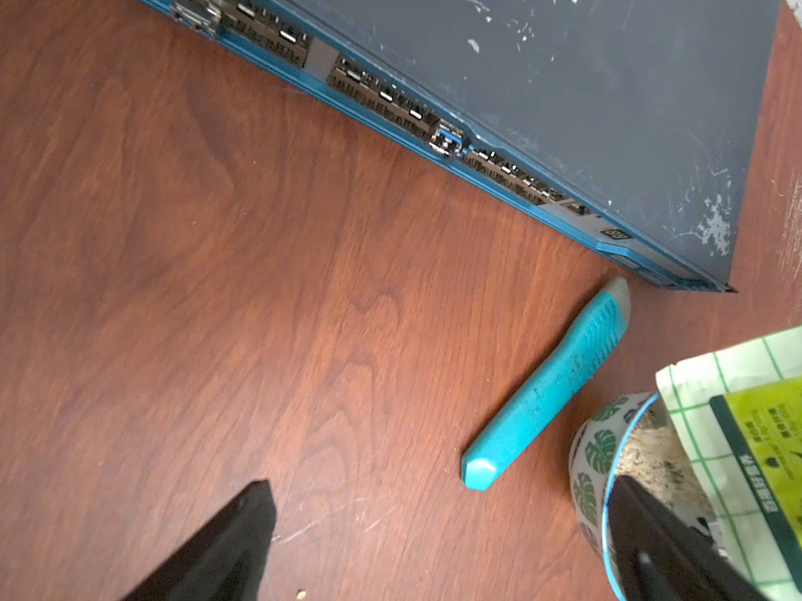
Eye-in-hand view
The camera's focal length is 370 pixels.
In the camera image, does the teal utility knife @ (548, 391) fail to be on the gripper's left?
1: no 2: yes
2
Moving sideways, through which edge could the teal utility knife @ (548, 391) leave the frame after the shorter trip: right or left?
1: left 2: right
2
